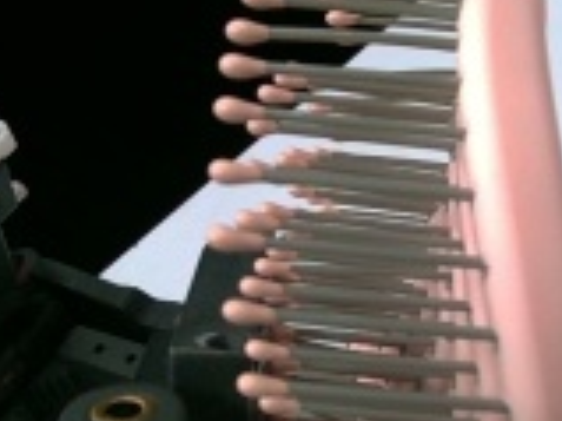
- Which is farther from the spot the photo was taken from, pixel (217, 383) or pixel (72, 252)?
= pixel (72, 252)
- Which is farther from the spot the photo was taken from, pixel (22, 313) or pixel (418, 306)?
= pixel (22, 313)
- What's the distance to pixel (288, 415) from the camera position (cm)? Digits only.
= 7.6
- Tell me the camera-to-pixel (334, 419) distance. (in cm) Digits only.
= 7.4
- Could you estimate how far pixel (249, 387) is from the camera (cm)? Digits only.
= 7.3
